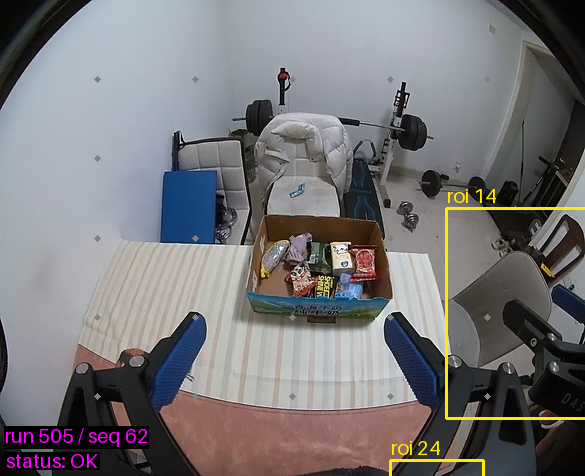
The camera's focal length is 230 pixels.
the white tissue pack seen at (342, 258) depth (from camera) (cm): 58.1
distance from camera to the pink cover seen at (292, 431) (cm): 35.6
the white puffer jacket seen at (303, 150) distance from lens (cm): 125.7
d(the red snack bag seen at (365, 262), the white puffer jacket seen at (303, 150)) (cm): 94.9
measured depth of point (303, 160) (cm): 130.6
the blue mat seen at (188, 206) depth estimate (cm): 96.7
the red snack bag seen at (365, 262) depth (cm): 54.6
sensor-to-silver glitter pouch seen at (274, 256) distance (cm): 59.1
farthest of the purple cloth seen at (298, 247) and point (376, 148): point (376, 148)
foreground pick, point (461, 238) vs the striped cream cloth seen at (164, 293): striped cream cloth seen at (164, 293)
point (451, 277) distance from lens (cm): 135.7
